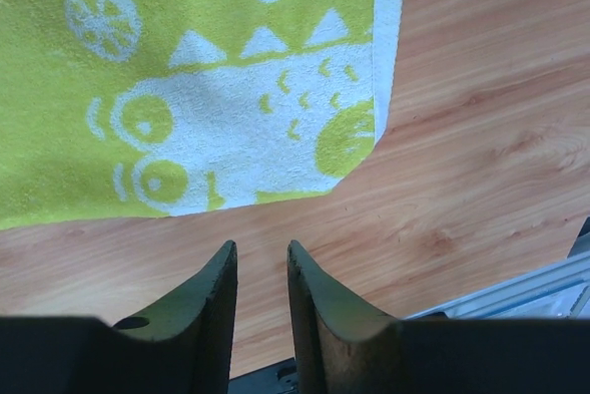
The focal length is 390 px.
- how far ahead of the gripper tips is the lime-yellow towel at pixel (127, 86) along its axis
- Measured along the approach axis, the fingertips are short of the lime-yellow towel at pixel (127, 86) by 3.1 inches.
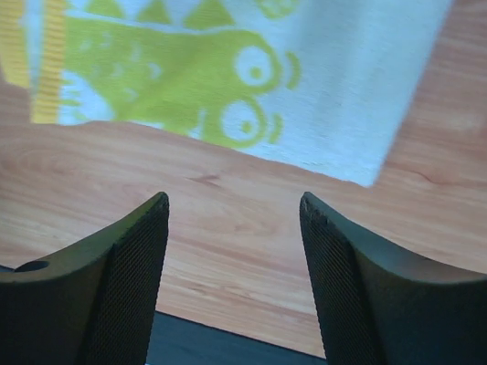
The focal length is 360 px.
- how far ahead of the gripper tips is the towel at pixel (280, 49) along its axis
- Measured along the approach axis, the fingertips are short of the towel at pixel (280, 49) by 3.8 inches.
